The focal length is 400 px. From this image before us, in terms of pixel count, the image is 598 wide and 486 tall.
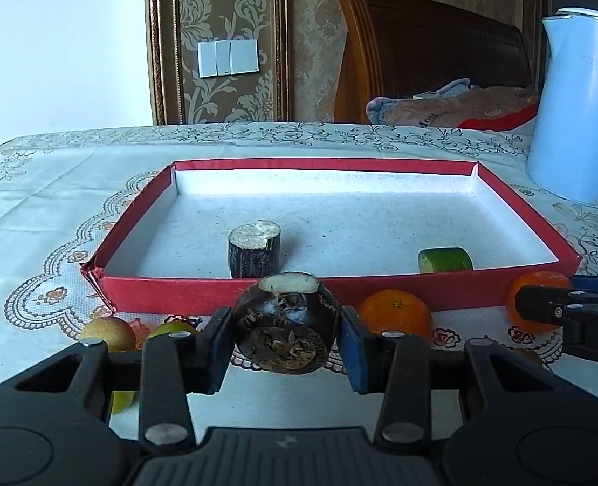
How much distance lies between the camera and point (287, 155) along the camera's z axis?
1.619 feet

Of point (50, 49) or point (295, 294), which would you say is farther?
point (50, 49)

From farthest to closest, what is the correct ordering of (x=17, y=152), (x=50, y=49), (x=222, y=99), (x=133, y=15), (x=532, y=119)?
(x=532, y=119), (x=222, y=99), (x=133, y=15), (x=50, y=49), (x=17, y=152)

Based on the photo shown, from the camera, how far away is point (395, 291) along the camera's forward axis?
0.696 feet

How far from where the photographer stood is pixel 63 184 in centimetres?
42.2

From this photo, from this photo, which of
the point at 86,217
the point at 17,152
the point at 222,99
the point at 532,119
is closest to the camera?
the point at 86,217

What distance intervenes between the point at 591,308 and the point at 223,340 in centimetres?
13.9

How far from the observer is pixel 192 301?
22.3 cm

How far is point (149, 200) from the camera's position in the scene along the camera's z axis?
0.324 meters

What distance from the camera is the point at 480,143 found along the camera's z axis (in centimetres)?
59.6

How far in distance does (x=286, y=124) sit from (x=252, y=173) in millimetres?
293

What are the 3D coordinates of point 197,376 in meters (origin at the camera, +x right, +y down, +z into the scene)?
(-0.027, 0.036, 0.101)

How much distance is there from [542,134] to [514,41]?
2.232 m

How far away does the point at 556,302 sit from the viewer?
0.548ft

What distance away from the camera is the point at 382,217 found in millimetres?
348

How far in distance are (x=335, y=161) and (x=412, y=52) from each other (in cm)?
118.0

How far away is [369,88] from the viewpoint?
118.3 cm

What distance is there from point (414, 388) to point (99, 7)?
0.963m

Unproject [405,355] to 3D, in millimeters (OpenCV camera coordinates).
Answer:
(25, 27, 92)

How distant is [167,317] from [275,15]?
99.8 centimetres

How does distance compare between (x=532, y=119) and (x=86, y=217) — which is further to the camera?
(x=532, y=119)

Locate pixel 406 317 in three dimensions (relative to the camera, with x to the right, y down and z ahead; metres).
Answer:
(0.054, 0.038, 0.196)

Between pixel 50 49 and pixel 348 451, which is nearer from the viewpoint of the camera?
pixel 348 451
